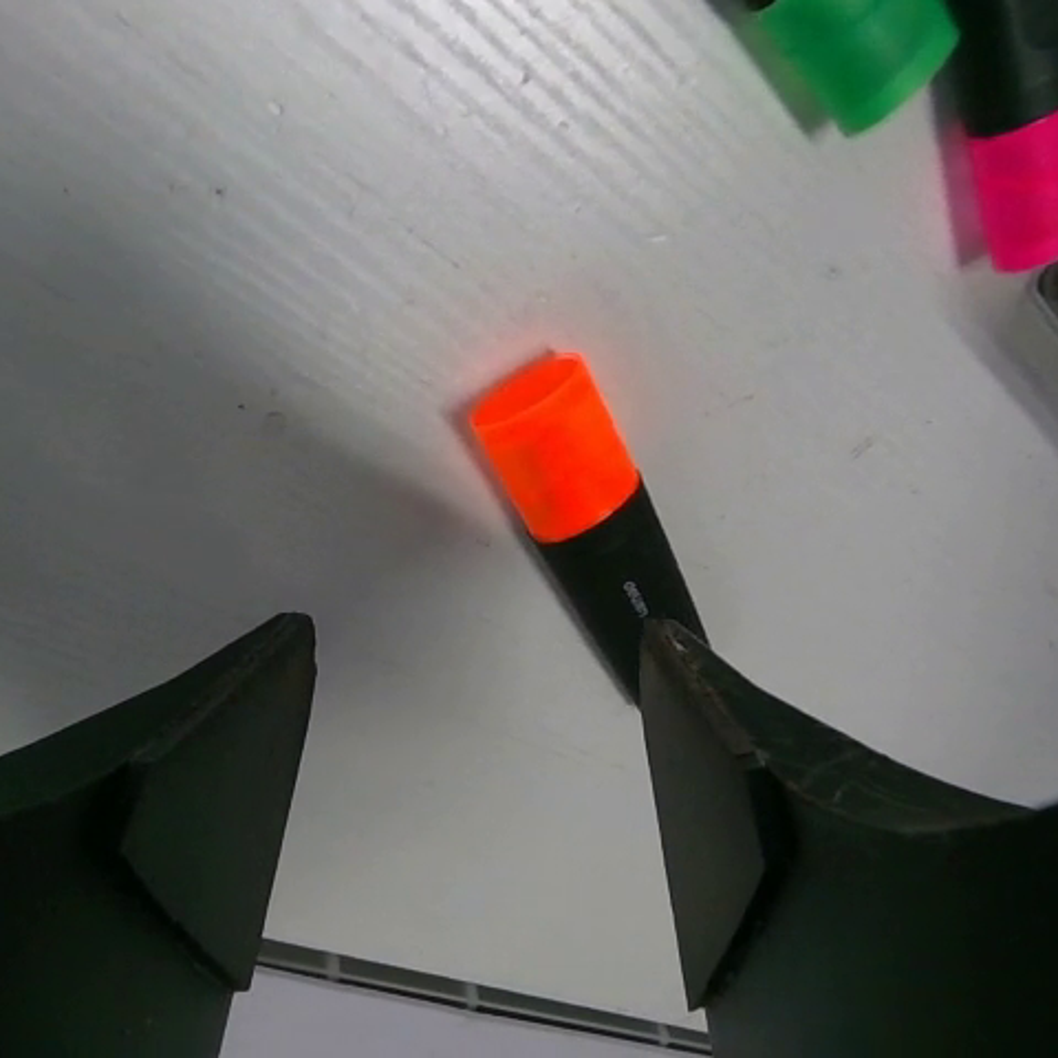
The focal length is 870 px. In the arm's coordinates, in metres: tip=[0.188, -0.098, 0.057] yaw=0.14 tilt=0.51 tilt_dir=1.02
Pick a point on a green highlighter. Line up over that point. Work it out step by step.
Green highlighter: pixel (865, 54)
Going straight down, the gripper lands at: (408, 517)
Error right in the image ~ 0.083 m
Error up in the image ~ 0.088 m
Image right, in the arm's axes = (cos(yaw), sin(yaw)) = (cos(0.14), sin(0.14)) = (0.990, 0.140)
Image up, in the arm's axes = (-sin(yaw), cos(yaw)) = (-0.140, 0.990)
Move = error right * image right + error up * image up = 0.083 * (0.990, 0.140) + 0.088 * (-0.140, 0.990) = (0.070, 0.099) m
Target = tip + move = (0.188, -0.098) + (0.070, 0.099) = (0.258, 0.001) m
Distance to move = sqrt(0.070**2 + 0.099**2) = 0.121 m
Lined up before moving (within 0.02 m)? 0.121 >= 0.02, so no
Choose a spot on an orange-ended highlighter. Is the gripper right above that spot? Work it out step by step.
Orange-ended highlighter: pixel (556, 452)
Going straight down, the gripper lands at: (408, 517)
Error right in the image ~ 0.027 m
Error up in the image ~ 0.017 m
Image right, in the arm's axes = (cos(yaw), sin(yaw)) = (cos(0.14), sin(0.14)) = (0.990, 0.140)
Image up, in the arm's axes = (-sin(yaw), cos(yaw)) = (-0.140, 0.990)
Move = error right * image right + error up * image up = 0.027 * (0.990, 0.140) + 0.017 * (-0.140, 0.990) = (0.024, 0.021) m
Target = tip + move = (0.188, -0.098) + (0.024, 0.021) = (0.212, -0.077) m
Distance to move = sqrt(0.024**2 + 0.021**2) = 0.032 m
Lined up (within 0.02 m)? 0.032 >= 0.02, so no
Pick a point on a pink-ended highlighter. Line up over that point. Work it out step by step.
Pink-ended highlighter: pixel (1028, 56)
Going straight down, the gripper lands at: (408, 517)
Error right in the image ~ 0.120 m
Error up in the image ~ 0.088 m
Image right, in the arm's axes = (cos(yaw), sin(yaw)) = (cos(0.14), sin(0.14)) = (0.990, 0.140)
Image up, in the arm's axes = (-sin(yaw), cos(yaw)) = (-0.140, 0.990)
Move = error right * image right + error up * image up = 0.120 * (0.990, 0.140) + 0.088 * (-0.140, 0.990) = (0.106, 0.104) m
Target = tip + move = (0.188, -0.098) + (0.106, 0.104) = (0.294, 0.006) m
Distance to move = sqrt(0.106**2 + 0.104**2) = 0.148 m
Lined up before moving (within 0.02 m)? 0.148 >= 0.02, so no
